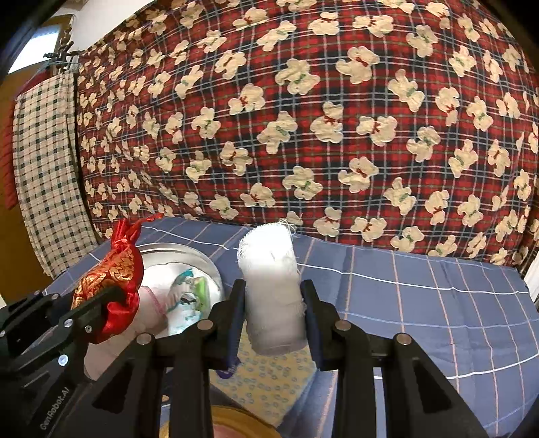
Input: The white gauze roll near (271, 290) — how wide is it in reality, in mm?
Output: 29
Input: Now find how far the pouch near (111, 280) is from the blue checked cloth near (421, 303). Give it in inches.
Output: 15.5
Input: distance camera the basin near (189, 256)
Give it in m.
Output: 0.327
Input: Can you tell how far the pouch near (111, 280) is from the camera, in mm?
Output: 102
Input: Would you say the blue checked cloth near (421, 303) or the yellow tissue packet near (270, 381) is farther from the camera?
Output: blue checked cloth
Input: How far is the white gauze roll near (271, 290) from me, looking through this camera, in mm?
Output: 103
